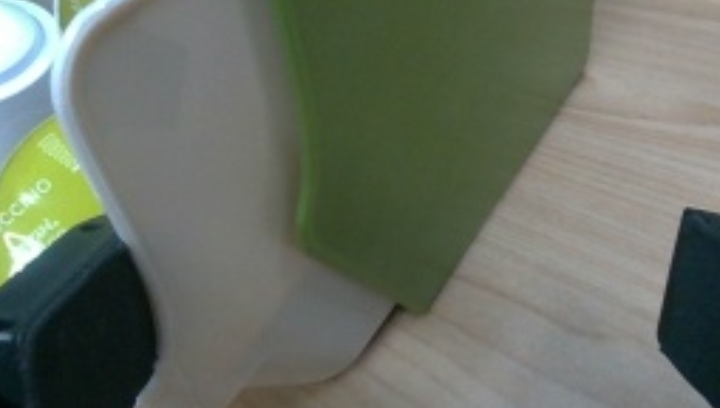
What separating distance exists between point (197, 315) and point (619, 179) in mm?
146

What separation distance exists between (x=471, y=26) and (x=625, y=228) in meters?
0.081

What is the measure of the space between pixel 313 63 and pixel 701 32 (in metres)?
0.204

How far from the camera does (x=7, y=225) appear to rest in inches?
4.05

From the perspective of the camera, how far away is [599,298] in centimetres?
16.4

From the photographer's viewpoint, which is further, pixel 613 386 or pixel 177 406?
pixel 613 386

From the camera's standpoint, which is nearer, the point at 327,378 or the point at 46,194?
the point at 46,194

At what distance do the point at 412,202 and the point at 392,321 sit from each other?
0.046m

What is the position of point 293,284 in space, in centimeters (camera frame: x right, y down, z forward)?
(-1.3, 1.6, 11.9)

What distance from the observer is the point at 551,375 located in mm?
152

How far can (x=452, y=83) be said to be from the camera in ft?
0.451

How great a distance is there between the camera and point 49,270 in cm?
7.0

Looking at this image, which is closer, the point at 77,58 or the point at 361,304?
the point at 77,58

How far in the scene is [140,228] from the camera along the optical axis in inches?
3.01

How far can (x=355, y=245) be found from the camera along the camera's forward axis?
0.407 ft

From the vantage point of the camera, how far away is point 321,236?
108 mm

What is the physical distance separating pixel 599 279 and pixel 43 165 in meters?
0.138

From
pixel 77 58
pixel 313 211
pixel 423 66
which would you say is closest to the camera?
pixel 77 58

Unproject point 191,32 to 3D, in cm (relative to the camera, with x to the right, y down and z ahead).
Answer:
(-2.0, -2.0, 7.2)

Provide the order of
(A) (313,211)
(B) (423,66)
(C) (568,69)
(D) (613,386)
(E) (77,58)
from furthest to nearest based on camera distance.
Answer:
1. (C) (568,69)
2. (D) (613,386)
3. (B) (423,66)
4. (A) (313,211)
5. (E) (77,58)

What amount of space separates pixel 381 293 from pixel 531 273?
0.173ft

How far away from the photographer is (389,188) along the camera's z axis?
0.129 m

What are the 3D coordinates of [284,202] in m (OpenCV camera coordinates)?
(-0.012, 0.000, 0.102)
